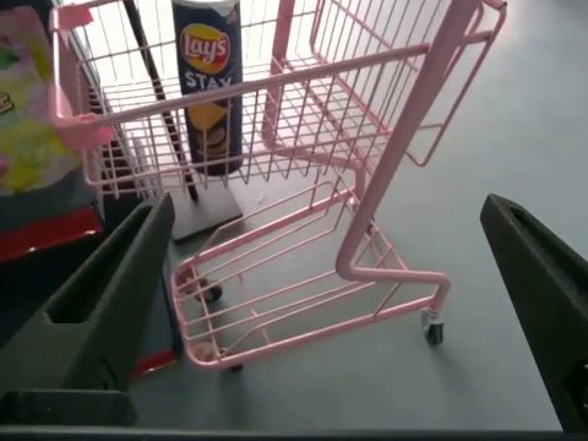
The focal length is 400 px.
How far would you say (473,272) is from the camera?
1.140 m

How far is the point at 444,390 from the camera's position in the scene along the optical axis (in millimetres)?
928

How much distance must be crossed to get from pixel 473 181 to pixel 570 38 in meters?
1.267

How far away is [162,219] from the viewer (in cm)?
11.0

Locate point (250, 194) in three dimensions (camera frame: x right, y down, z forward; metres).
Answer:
(-0.146, -0.088, 1.353)

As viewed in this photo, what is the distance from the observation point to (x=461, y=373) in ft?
3.136

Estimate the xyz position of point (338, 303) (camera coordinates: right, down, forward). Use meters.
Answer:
(0.116, 0.216, 1.051)

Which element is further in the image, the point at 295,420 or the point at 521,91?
the point at 521,91

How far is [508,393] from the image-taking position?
0.924 metres

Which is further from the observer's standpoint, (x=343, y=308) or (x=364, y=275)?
(x=343, y=308)

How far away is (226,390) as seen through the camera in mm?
919

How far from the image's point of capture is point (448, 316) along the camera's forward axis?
1.052 metres

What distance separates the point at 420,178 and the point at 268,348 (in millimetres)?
824

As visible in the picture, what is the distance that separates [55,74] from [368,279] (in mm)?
542

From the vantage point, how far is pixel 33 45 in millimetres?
598

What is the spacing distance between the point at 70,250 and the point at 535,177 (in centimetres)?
142.5

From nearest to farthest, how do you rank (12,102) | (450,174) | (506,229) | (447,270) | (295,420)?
(506,229) < (12,102) < (295,420) < (447,270) < (450,174)

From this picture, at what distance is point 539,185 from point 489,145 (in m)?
0.233

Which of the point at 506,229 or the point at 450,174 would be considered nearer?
the point at 506,229

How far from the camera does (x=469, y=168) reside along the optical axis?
1411mm

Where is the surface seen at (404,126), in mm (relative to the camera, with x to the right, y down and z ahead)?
(127, -108, 462)

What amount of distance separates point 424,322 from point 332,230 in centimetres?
36.3

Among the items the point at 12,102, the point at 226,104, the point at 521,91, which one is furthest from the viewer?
the point at 521,91
